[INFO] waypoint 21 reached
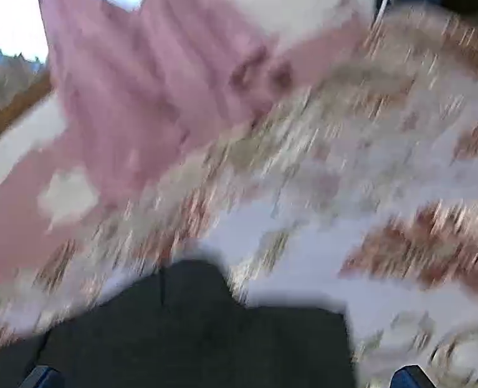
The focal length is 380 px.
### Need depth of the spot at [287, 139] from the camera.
80.9 cm

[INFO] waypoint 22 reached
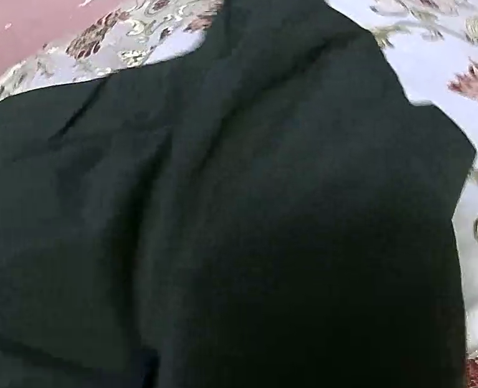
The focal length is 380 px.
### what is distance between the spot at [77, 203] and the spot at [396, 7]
33.3 cm

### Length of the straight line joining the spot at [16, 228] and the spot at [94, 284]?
4.8 cm

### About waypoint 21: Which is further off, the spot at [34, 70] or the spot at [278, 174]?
The spot at [34, 70]

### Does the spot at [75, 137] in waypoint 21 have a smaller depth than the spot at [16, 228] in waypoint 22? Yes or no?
No

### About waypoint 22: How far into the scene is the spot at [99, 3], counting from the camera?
107.4 cm

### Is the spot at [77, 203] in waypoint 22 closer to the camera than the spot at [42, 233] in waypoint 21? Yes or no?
Yes

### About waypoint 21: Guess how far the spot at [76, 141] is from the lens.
112.4 cm

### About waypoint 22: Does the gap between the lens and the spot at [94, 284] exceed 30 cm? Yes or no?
No

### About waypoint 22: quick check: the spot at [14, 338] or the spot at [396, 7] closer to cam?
The spot at [14, 338]

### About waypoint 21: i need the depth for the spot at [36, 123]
111.3 cm

